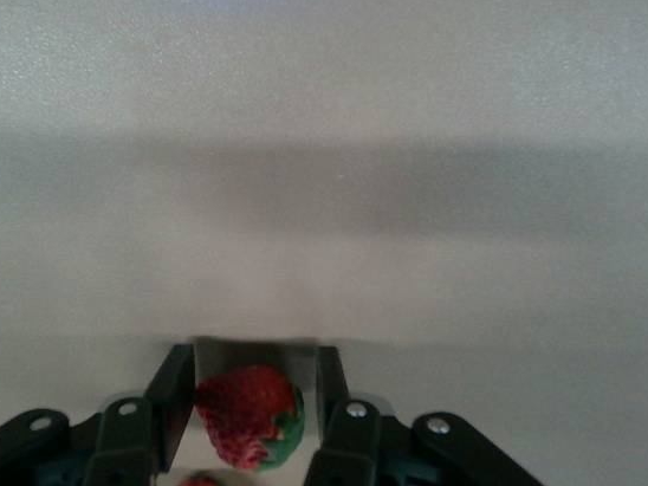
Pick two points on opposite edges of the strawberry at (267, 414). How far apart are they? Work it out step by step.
Actual span ≈ 3.2 cm
Edges: (208, 433), (302, 403)
Apparent span = √((302 − 208)² + (433 − 403)²) = 99 px
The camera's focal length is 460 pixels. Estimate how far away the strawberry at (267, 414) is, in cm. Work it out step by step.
Distance = focal length × actual span / apparent span = 460 × 3.2 / 99 = 14.9 cm
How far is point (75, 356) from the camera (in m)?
0.16
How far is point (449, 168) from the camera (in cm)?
14.5
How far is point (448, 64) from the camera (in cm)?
13.8
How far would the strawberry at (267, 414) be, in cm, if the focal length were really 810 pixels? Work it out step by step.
Distance = focal length × actual span / apparent span = 810 × 3.2 / 99 = 26.2 cm
